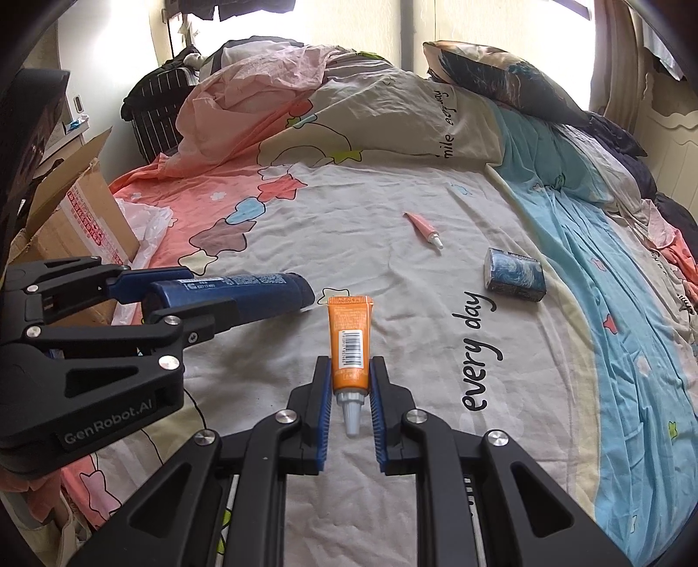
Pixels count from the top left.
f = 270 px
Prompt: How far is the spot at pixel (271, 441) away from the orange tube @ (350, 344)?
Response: around 2.4 inches

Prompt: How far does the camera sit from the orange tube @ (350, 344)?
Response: around 4.7 inches

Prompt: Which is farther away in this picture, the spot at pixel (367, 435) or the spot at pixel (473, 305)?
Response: the spot at pixel (473, 305)

